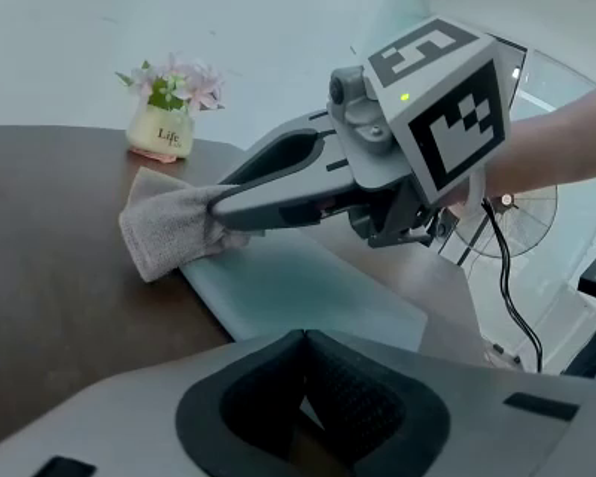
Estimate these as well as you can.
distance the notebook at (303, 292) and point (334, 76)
161 mm
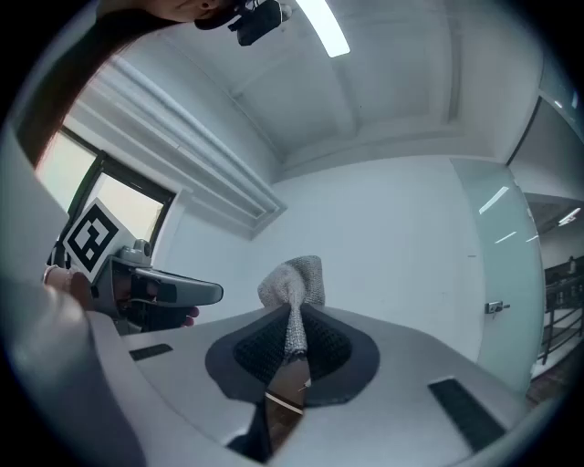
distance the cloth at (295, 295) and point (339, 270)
1199 mm
